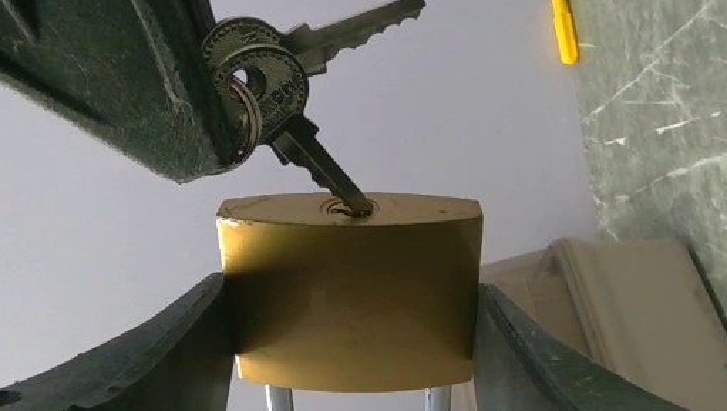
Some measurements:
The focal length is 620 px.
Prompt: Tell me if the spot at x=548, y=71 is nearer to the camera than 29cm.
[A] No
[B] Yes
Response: [A]

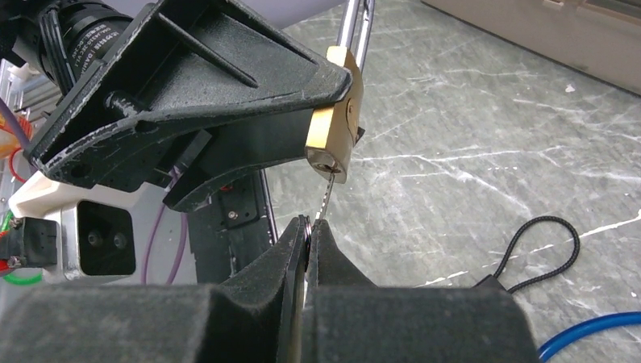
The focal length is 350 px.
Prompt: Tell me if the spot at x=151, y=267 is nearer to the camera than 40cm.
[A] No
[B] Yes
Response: [A]

